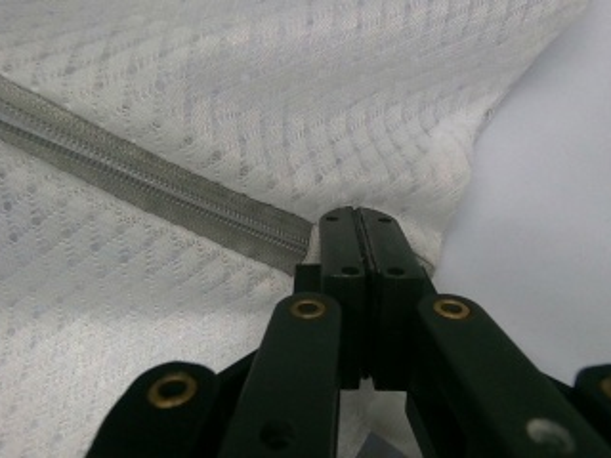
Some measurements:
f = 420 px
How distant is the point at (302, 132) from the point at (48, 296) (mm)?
86 mm

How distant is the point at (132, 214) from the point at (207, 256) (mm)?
26 mm

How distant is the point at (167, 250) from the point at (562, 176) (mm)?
120 mm

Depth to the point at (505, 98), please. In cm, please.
13.6 cm

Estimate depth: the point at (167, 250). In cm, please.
11.4 cm

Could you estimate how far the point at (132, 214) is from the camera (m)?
0.119 m

